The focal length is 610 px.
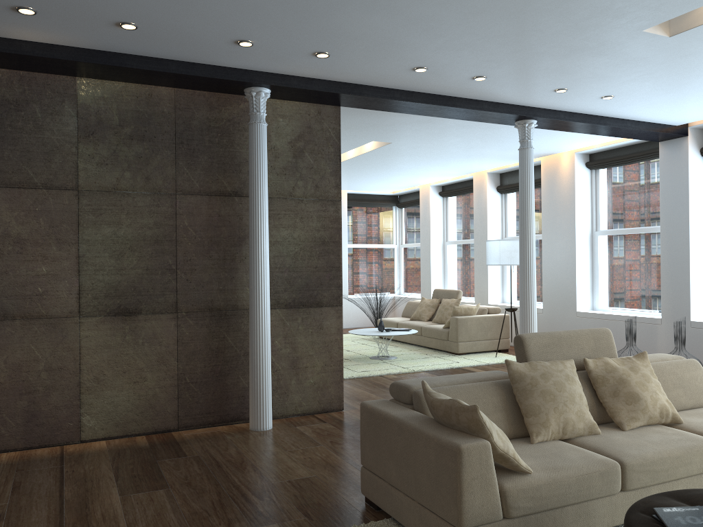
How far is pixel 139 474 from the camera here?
4.08m

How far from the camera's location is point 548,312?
30.9 ft

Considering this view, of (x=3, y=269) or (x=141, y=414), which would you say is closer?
(x=3, y=269)

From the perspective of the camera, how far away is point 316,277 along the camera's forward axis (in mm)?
5684

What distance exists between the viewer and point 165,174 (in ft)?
16.8

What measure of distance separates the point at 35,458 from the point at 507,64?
4712mm

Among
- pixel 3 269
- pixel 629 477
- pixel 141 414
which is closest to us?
pixel 629 477

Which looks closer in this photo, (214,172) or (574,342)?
(574,342)

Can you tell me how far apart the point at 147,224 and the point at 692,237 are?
622 cm

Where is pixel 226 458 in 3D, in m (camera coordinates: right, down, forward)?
(-0.90, 1.41, 4.41)

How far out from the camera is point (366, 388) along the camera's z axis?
6.82 m

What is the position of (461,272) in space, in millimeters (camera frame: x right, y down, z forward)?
(2168, 170, 12055)

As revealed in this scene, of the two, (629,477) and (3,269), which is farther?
(3,269)

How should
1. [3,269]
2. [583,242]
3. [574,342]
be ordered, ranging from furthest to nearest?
1. [583,242]
2. [3,269]
3. [574,342]

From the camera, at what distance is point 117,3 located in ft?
12.2

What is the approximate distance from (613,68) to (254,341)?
3.76 metres

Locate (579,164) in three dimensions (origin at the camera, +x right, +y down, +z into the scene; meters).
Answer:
(3.35, -1.46, 8.95)

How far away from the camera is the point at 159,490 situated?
3772 millimetres

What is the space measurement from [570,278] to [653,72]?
431 cm

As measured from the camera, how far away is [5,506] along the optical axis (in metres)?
3.56

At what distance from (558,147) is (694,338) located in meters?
3.05

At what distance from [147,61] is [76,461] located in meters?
3.01

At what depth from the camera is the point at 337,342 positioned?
5.77 meters
